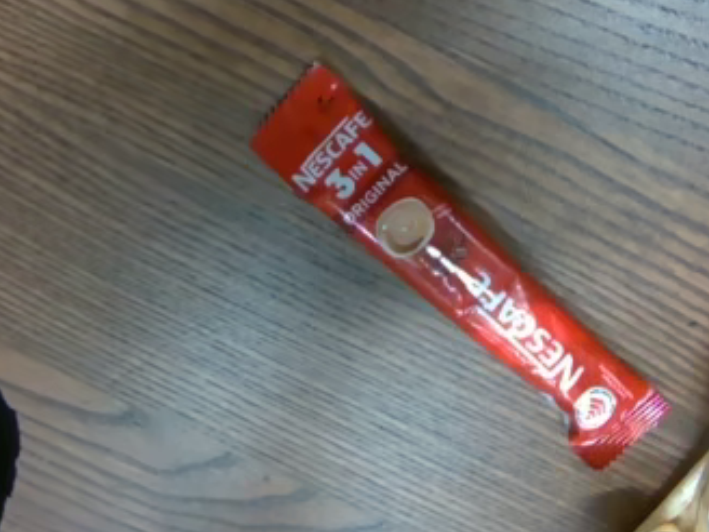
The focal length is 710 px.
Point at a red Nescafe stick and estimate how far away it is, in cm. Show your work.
Position in the image: (323, 145)
Edge pixels: (281, 99), (630, 445)
Apparent size = √((630 - 281)² + (445 - 99)²) = 491 px
Actual size ≈ 15.6 cm
Depth = focal length · actual size / apparent size = 710 · 15.6 / 491 = 22.6 cm
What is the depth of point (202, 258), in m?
0.23
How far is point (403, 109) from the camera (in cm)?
21.2
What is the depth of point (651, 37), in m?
0.20
